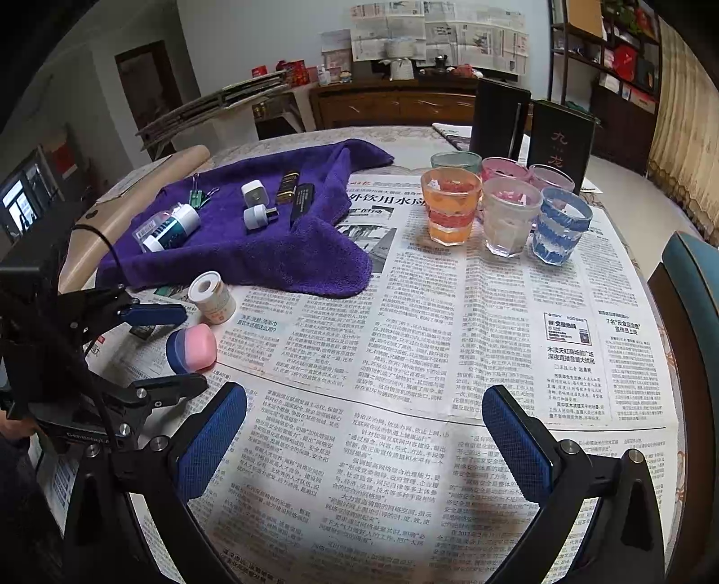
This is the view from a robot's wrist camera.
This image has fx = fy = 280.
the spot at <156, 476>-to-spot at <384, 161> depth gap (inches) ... 11.0
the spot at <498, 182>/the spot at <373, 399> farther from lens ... spot at <498, 182>
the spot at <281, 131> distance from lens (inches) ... 73.6
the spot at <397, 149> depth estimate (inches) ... 14.6
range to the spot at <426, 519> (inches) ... 4.0
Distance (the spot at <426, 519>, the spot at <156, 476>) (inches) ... 4.6
